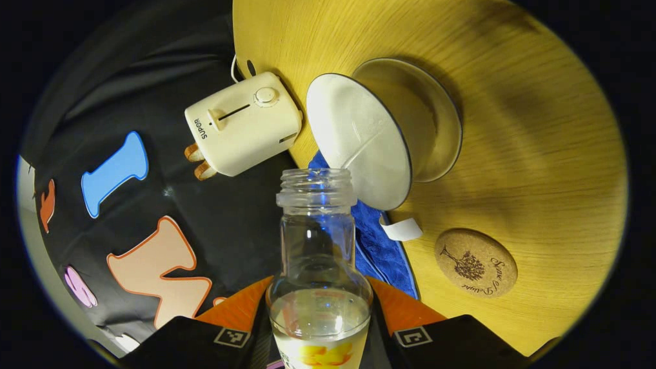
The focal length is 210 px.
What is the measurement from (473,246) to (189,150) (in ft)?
1.439

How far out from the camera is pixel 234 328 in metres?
0.063

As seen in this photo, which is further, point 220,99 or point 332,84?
point 220,99

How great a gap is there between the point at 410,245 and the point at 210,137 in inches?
12.60

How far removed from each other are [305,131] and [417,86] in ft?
0.908

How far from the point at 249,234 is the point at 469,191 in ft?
1.446

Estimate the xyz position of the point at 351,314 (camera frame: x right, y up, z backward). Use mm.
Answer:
(12, -71, -80)

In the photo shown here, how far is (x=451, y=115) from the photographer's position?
0.096 m

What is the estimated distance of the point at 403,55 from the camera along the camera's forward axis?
0.361 feet

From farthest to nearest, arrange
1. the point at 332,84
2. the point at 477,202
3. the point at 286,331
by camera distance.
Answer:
1. the point at 477,202
2. the point at 332,84
3. the point at 286,331

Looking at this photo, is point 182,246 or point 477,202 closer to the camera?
point 477,202

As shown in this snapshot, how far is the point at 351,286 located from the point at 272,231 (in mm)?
400

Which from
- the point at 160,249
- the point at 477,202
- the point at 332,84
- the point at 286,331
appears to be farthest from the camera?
the point at 160,249

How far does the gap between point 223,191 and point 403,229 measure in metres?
0.395

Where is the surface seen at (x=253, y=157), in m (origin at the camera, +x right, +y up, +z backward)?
(-0.126, 0.054, -0.334)

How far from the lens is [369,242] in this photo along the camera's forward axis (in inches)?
13.40

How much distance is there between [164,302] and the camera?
0.303m

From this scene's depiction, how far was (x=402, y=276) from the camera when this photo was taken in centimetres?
29.2

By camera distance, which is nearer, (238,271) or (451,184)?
(451,184)

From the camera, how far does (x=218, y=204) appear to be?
1.395 feet

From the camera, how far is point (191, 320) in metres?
0.056

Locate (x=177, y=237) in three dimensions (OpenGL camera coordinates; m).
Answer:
(-0.349, -0.136, -0.369)

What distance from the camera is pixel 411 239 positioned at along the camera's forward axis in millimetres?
240
